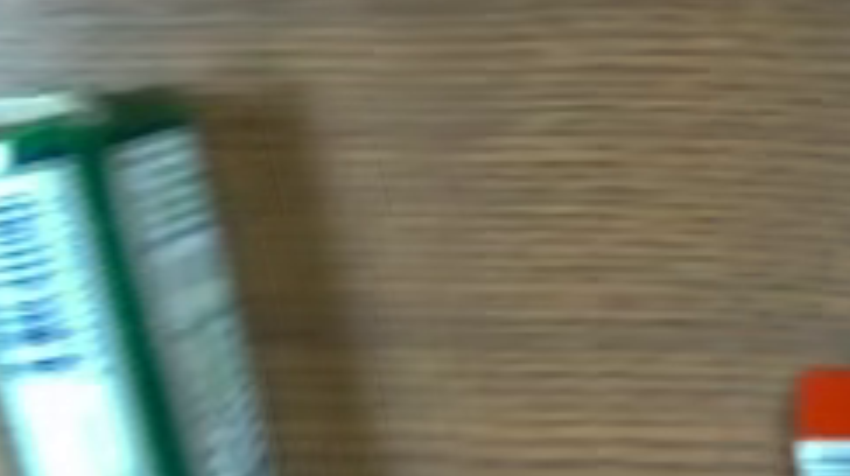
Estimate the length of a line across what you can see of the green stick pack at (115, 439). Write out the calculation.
Real size ≈ 3.7 cm
Opposite edges: (14, 472), (260, 393)
Size in the image = √((260 − 14)² + (472 − 393)²) = 258 px
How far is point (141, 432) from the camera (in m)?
0.149
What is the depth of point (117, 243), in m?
0.146
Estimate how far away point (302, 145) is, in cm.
16.9
